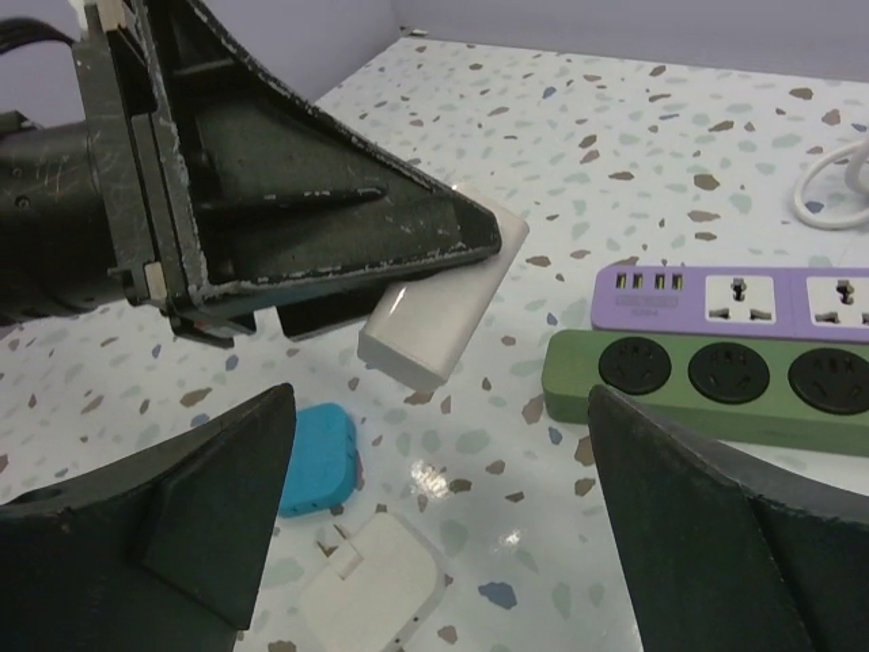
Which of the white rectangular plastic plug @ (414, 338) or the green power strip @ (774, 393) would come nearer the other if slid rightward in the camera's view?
the white rectangular plastic plug
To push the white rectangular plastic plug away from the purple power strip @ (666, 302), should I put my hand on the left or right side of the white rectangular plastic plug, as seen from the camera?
right
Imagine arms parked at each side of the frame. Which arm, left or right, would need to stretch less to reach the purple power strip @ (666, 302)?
right
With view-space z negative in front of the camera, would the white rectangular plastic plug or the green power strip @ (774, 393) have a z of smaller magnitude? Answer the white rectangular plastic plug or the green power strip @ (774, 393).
the white rectangular plastic plug
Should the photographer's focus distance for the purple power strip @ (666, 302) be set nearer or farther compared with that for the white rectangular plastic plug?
farther
